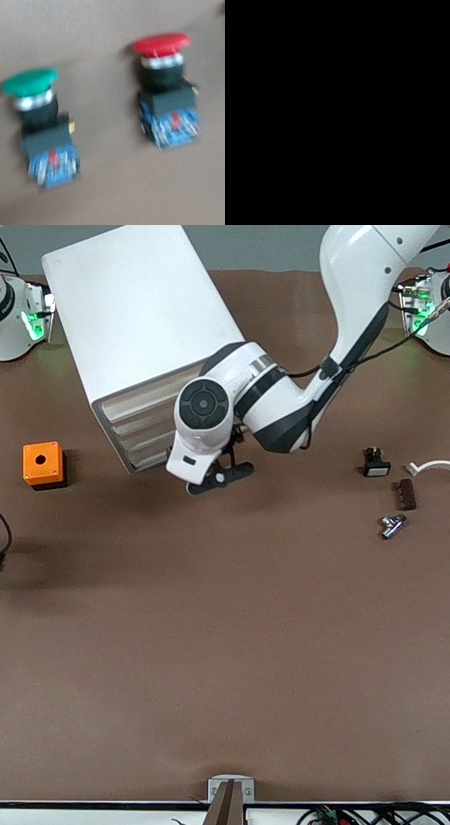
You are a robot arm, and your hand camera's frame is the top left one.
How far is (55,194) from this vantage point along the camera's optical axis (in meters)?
0.283

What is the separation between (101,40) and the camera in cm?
26.7

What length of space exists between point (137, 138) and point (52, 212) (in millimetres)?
89

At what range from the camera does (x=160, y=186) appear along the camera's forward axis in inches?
12.17

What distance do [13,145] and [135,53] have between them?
0.112 meters

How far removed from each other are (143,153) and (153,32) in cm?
9.3

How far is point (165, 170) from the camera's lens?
30.7 centimetres

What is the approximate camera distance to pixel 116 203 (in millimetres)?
301

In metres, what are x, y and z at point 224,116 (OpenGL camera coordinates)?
(0.090, -0.004, -0.312)

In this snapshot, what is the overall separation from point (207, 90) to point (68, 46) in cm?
11.6

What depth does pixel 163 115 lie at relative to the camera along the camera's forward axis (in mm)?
264

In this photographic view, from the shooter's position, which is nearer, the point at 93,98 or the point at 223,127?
the point at 93,98

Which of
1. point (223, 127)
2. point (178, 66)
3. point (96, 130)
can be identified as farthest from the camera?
point (223, 127)

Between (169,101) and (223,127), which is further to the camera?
(223,127)

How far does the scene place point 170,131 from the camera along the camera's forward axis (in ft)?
0.882

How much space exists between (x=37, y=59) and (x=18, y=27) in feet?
0.084

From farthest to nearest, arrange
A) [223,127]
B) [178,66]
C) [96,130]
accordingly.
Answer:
[223,127] → [96,130] → [178,66]

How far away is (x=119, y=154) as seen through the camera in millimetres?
292

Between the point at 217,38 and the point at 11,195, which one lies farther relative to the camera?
the point at 217,38

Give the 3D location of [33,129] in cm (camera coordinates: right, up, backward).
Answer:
(-5.3, -1.1, -24.4)

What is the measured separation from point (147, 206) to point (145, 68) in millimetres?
118

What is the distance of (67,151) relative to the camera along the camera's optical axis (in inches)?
9.73

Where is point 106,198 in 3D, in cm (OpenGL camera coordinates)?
(-0.5, -7.0, -29.7)
